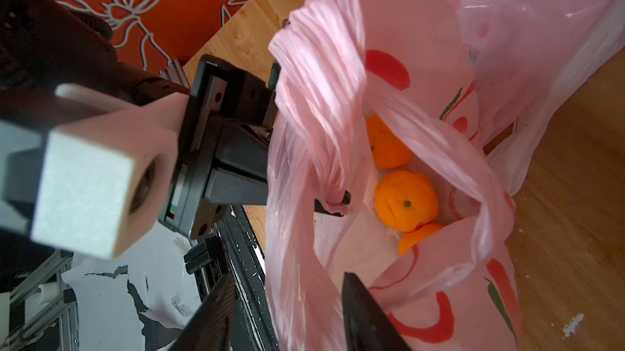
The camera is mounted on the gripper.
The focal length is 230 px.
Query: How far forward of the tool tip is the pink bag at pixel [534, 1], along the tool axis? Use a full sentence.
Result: The forward offset of the pink bag at pixel [534, 1] from the gripper's fingertips along the approach axis is 283 mm.
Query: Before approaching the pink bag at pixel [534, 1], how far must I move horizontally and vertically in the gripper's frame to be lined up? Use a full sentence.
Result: In gripper coordinates, pointing the fingers straight at the pink bag at pixel [534, 1] calls for a shift of 310 mm to the right and 121 mm up.
